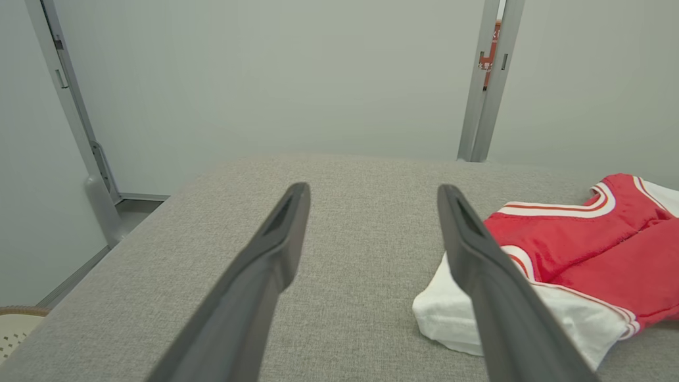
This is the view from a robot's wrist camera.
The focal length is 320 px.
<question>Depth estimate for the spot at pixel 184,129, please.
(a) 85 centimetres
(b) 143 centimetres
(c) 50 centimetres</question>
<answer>(a) 85 centimetres</answer>
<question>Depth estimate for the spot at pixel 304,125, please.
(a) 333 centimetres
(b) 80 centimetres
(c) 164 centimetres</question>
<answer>(b) 80 centimetres</answer>
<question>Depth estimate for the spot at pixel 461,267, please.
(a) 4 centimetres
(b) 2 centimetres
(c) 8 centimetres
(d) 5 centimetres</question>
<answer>(c) 8 centimetres</answer>
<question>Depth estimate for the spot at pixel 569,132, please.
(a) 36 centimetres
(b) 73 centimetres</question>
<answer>(b) 73 centimetres</answer>
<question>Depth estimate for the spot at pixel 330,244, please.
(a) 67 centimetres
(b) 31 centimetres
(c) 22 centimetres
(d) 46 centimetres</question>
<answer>(b) 31 centimetres</answer>
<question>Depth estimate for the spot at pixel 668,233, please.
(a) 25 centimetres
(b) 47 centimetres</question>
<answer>(a) 25 centimetres</answer>
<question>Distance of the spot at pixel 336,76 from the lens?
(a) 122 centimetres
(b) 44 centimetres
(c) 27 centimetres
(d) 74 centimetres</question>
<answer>(d) 74 centimetres</answer>
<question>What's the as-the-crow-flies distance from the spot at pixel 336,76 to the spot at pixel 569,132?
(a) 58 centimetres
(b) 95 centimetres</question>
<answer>(a) 58 centimetres</answer>
